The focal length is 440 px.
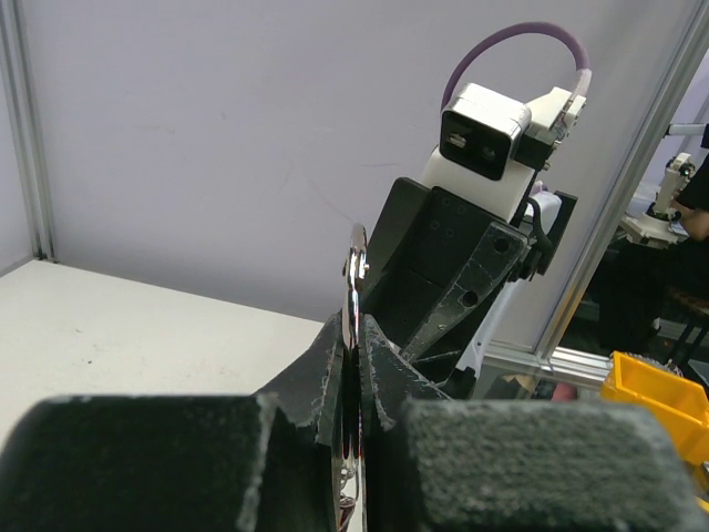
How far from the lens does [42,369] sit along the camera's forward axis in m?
0.591

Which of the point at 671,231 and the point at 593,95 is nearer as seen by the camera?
the point at 593,95

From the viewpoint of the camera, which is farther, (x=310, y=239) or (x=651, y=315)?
(x=651, y=315)

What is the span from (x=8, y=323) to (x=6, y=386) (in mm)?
146

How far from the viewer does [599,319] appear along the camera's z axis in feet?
7.121

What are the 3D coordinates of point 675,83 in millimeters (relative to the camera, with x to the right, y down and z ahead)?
(459, -268, 616)

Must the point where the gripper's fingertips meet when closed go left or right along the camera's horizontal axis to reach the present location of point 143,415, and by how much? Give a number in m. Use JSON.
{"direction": "left", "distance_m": 0.017}

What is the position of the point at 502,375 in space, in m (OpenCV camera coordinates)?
(0.286, 0.203, 0.840)

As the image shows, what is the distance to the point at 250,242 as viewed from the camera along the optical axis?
0.815 meters

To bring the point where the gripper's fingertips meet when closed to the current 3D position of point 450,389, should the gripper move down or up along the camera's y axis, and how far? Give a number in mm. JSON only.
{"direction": "down", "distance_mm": 121}

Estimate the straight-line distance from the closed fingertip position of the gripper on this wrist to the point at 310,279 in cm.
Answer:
69.3

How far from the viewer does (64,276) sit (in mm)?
790

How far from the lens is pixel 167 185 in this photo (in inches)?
30.79

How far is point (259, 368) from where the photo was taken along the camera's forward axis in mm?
676

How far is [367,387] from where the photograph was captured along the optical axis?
8.5 cm

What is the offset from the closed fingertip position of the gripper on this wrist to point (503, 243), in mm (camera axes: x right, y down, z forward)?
(79, -33, 83)

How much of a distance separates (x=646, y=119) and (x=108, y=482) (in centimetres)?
80.5

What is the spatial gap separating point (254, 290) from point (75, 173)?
0.392 metres

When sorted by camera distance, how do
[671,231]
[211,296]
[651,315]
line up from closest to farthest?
[211,296] → [671,231] → [651,315]

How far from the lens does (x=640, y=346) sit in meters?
2.073

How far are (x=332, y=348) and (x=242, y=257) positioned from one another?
29.70 inches

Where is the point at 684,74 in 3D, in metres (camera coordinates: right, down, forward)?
(0.467, -0.277, 0.610)

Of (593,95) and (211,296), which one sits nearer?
(593,95)

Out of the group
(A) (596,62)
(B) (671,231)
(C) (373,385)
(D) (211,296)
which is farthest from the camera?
(B) (671,231)

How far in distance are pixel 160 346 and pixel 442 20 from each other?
25.33 inches

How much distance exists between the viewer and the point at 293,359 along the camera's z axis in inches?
27.91

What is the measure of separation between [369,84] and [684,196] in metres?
1.663
